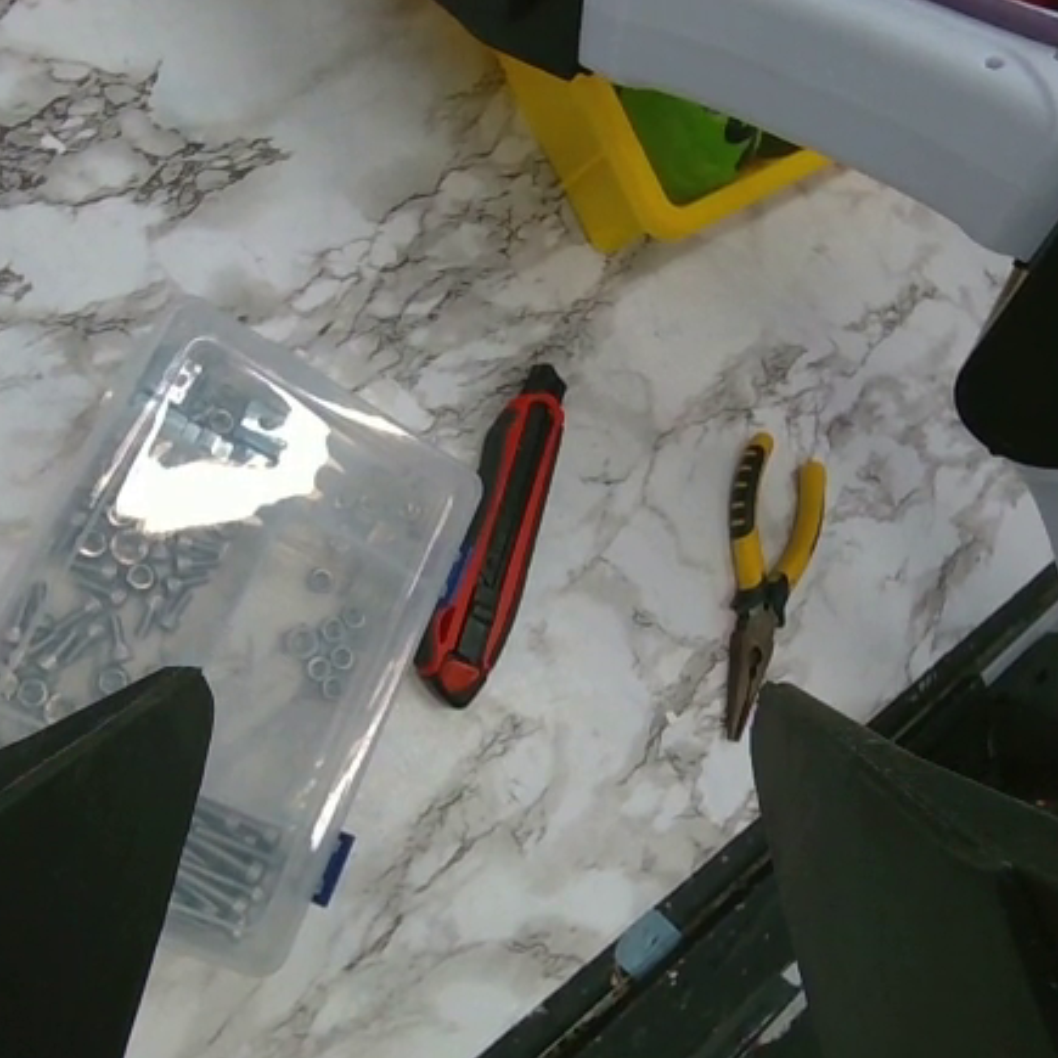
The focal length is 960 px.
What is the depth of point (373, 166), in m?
0.420
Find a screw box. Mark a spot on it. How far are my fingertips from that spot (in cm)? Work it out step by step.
Where the fingertips would meet: at (471, 706), depth ≈ 14.9 cm
Screw box: at (254, 531), depth ≈ 36.9 cm
Forward = object depth − fingertip depth = 36.9 − 14.9 = 22.0 cm
Right of the fingertips ≈ -9.4 cm
Down from the fingertips ≈ -4.0 cm
Total distance = √(forward² + right² + down²) = √(22.0² + (-9.4)² + (-4.0)²) = 24.3 cm
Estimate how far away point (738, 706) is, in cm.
48.7
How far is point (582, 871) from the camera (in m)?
0.435
